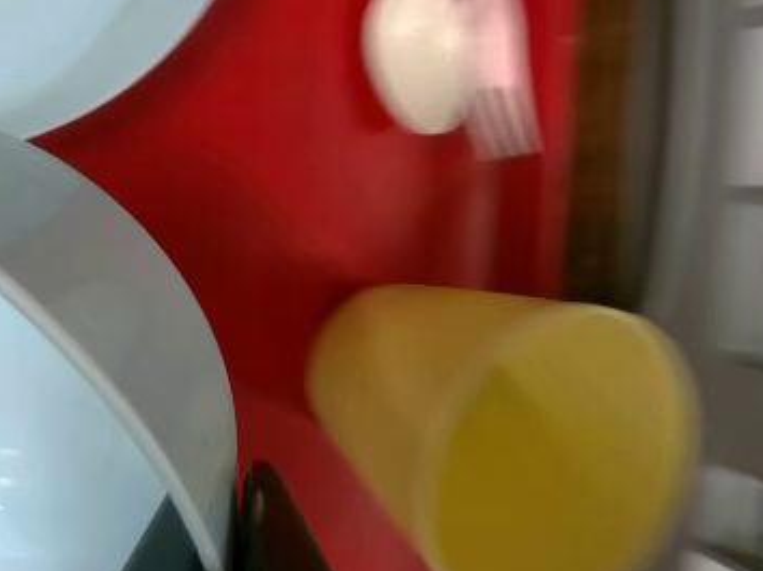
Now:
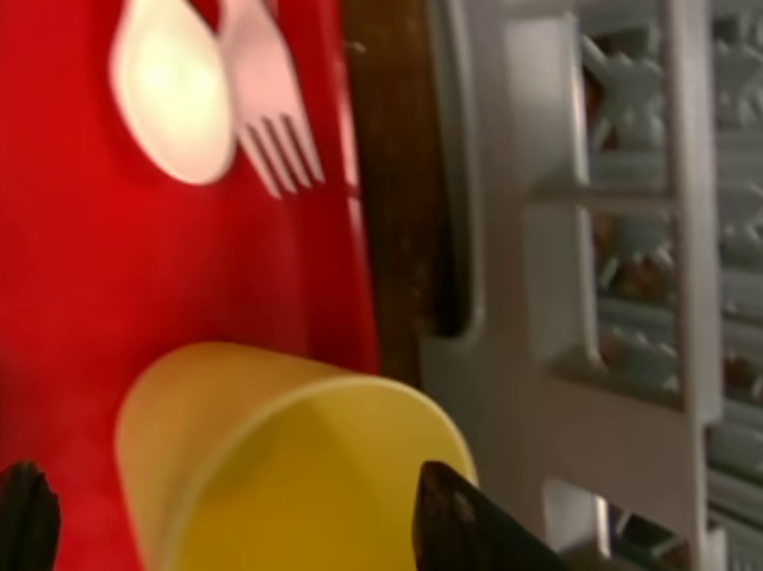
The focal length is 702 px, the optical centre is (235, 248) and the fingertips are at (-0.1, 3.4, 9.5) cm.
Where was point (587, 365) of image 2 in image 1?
out of view
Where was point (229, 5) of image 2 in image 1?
out of view
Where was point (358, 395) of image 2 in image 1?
[592, 328]
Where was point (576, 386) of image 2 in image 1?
[758, 372]
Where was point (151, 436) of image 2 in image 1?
[377, 366]
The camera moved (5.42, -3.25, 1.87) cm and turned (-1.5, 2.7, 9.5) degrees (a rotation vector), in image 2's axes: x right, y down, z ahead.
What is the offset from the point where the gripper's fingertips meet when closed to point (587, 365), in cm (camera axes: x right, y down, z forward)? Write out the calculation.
Match in image 1: out of view, so can't triangulate
Estimated depth ≈ 19.9 cm
Right of the camera = (x − centre x) × depth / focal length = (587 − 235) × 19.9 / 702 = 10.0 cm
Down from the camera = (y − centre y) × depth / focal length = (365 − 248) × 19.9 / 702 = 3.3 cm
From the fingertips = (right, down, depth) − fingertips = (10.0, 3.3, 19.9) − (-0.1, 3.4, 9.5) = (10.1, -0.1, 10.4) cm
Is that point where the fingertips would close? no
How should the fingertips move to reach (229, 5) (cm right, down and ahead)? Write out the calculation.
Match in image 1: out of view, so can't triangulate
Estimated depth ≈ 20.3 cm
Right of the camera = (x − centre x) × depth / focal length = (229 − 235) × 20.3 / 702 = -0.2 cm
Down from the camera = (y − centre y) × depth / focal length = (5 − 248) × 20.3 / 702 = -7.0 cm
From the fingertips = (right, down, depth) − fingertips = (-0.2, -7.0, 20.3) − (-0.1, 3.4, 9.5) = (-0.1, -10.4, 10.8) cm
Is that point where the fingertips would close? no
